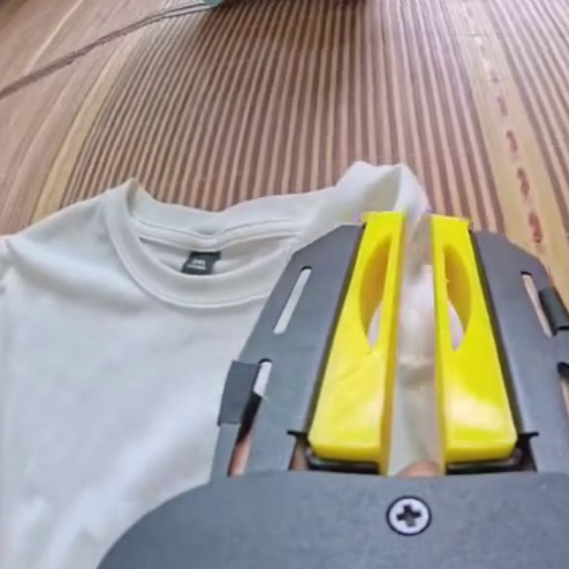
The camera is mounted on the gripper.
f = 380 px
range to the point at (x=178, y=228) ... 30.5 cm
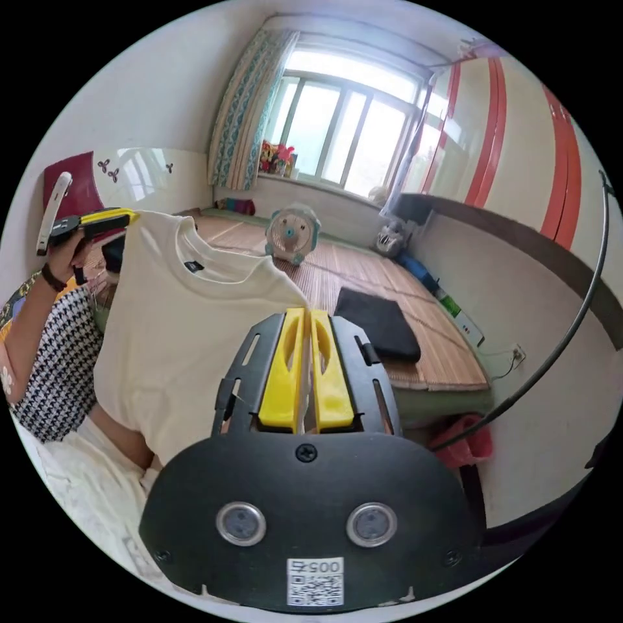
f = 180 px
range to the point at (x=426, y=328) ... 87.0 cm
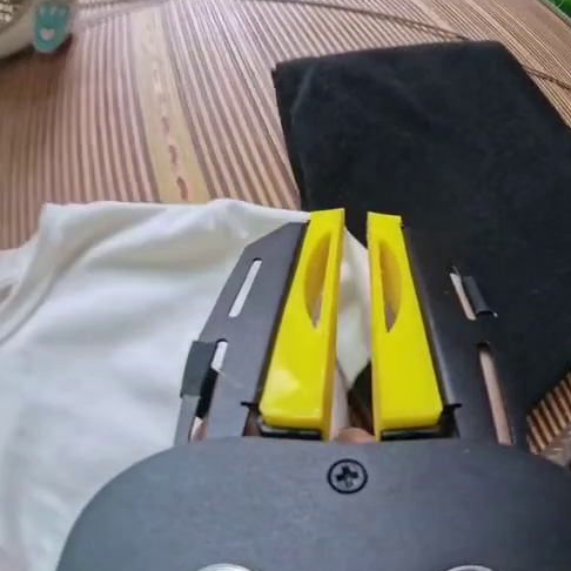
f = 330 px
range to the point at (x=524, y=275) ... 22.7 cm
